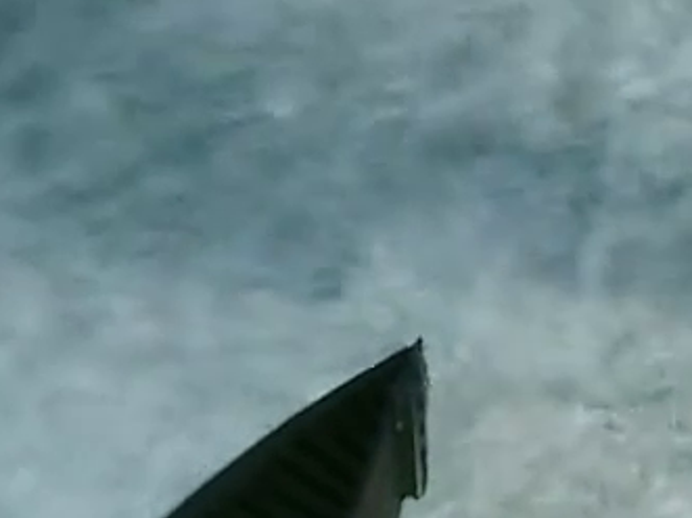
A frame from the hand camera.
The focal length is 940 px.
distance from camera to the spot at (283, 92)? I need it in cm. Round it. Depth: 13 centimeters.
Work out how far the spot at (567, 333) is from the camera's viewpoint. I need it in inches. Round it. I'd estimate 5 inches.
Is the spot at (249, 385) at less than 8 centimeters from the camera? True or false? False.
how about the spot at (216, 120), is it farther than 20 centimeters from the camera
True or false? False.
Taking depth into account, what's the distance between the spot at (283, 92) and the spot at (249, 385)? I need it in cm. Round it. I get 5 centimeters.
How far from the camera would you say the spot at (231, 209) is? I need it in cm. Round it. Approximately 14 centimeters.
